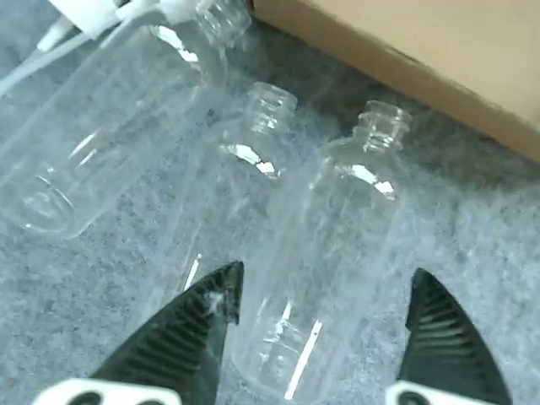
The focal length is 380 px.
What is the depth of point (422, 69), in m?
0.12
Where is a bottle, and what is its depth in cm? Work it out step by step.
Pixel: (317, 274)
Edge pixels: (276, 233), (377, 266)
Span in pixels = √((377 - 276)² + (266 - 233)²) = 106 px
Actual span ≈ 4.6 cm
Distance from the camera = focal length · actual span / span in pixels = 380 · 4.6 / 106 = 16.5 cm
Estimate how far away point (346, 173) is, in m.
0.16
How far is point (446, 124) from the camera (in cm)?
16.1
